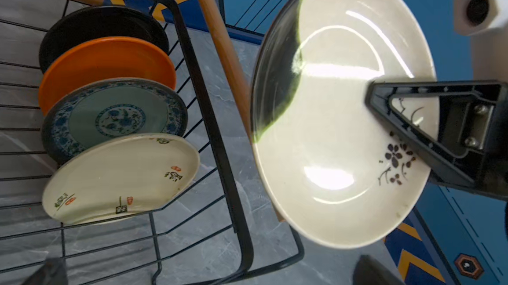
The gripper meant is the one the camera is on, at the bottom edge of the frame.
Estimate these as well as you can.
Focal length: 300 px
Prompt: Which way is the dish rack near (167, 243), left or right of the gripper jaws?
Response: Left.

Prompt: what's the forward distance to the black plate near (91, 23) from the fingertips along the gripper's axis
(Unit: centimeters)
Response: 25.4 cm.

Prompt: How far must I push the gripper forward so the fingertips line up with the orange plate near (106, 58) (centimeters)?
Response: 23.0 cm.

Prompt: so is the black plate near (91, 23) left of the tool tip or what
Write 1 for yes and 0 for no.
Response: 1

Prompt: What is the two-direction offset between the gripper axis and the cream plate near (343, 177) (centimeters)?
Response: 8.7 cm right / 3.6 cm down.

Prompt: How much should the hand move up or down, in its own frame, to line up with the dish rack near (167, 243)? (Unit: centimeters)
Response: 22.7 cm down.

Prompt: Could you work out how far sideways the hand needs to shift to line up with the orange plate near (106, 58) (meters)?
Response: 0.104 m left.

